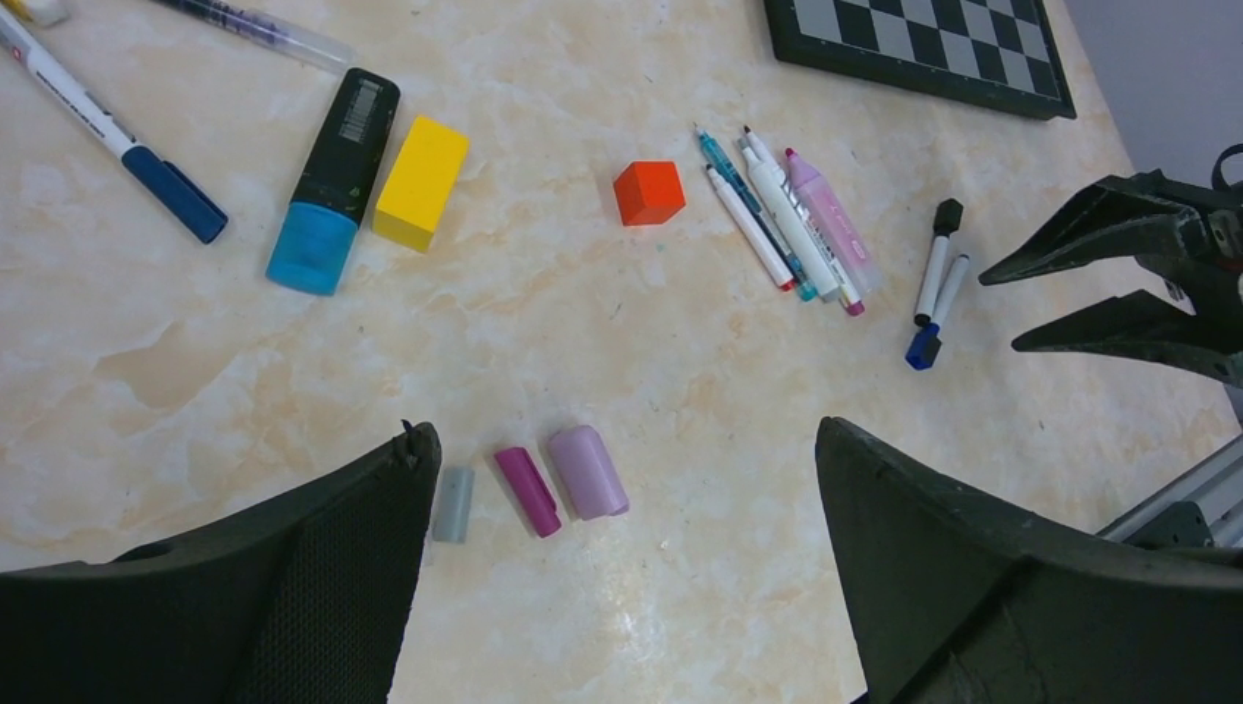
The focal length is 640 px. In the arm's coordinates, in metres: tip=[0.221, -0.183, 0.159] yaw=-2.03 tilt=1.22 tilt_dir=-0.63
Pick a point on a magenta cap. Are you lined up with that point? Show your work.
Magenta cap: pixel (515, 461)
Where the gripper would land if lowered vertically: (488, 489)
Gap right in the image ≈ 0.009 m
Gap up in the image ≈ 0.011 m
Image right, in the arm's axes = (cos(yaw), sin(yaw)) = (cos(-2.03), sin(-2.03)) = (-0.443, -0.896)
Image up, in the arm's axes = (-sin(yaw), cos(yaw)) = (0.896, -0.443)
Move = gap right × image right + gap up × image up = 0.009 × (-0.443, -0.896) + 0.011 × (0.896, -0.443) = (0.006, -0.013) m
New position = tip + move = (0.221, -0.183) + (0.006, -0.013) = (0.227, -0.196) m
Length of the move = √(0.006² + (-0.013)²) = 0.014 m
Lined up (within 0.02 m)? 0.014 < 0.02, so yes
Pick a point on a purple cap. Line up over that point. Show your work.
Purple cap: pixel (576, 446)
Where the gripper would land if lowered vertically: (488, 489)
Gap right in the image ≈ 0.034 m
Gap up in the image ≈ 0.018 m
Image right, in the arm's axes = (cos(yaw), sin(yaw)) = (cos(-2.03), sin(-2.03)) = (-0.443, -0.896)
Image up, in the arm's axes = (-sin(yaw), cos(yaw)) = (0.896, -0.443)
Move = gap right × image right + gap up × image up = 0.034 × (-0.443, -0.896) + 0.018 × (0.896, -0.443) = (0.001, -0.038) m
New position = tip + move = (0.221, -0.183) + (0.001, -0.038) = (0.222, -0.221) m
Length of the move = √(0.001² + (-0.038)²) = 0.038 m
Already lined up (within 0.02 m)? 0.038 ≥ 0.02, so no
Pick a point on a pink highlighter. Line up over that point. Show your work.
Pink highlighter: pixel (809, 184)
Where the gripper would land if lowered vertically: (488, 489)
Gap right in the image ≈ 0.178 m
Gap up in the image ≈ 0.188 m
Image right, in the arm's axes = (cos(yaw), sin(yaw)) = (cos(-2.03), sin(-2.03)) = (-0.443, -0.896)
Image up, in the arm's axes = (-sin(yaw), cos(yaw)) = (0.896, -0.443)
Move = gap right × image right + gap up × image up = 0.178 × (-0.443, -0.896) + 0.188 × (0.896, -0.443) = (0.090, -0.243) m
New position = tip + move = (0.221, -0.183) + (0.090, -0.243) = (0.311, -0.426) m
Length of the move = √(0.090² + (-0.243)²) = 0.259 m
Already lined up (within 0.02 m)? 0.259 ≥ 0.02, so no
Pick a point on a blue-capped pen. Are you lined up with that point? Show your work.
Blue-capped pen: pixel (157, 175)
Where the gripper would land if lowered vertically: (488, 489)
Gap right in the image ≈ -0.138 m
Gap up in the image ≈ 0.108 m
Image right, in the arm's axes = (cos(yaw), sin(yaw)) = (cos(-2.03), sin(-2.03)) = (-0.443, -0.896)
Image up, in the arm's axes = (-sin(yaw), cos(yaw)) = (0.896, -0.443)
Move = gap right × image right + gap up × image up = -0.138 × (-0.443, -0.896) + 0.108 × (0.896, -0.443) = (0.158, 0.076) m
New position = tip + move = (0.221, -0.183) + (0.158, 0.076) = (0.379, -0.107) m
Length of the move = √(0.158² + 0.076²) = 0.175 m
Lined up (within 0.02 m)? 0.175 ≥ 0.02, so no
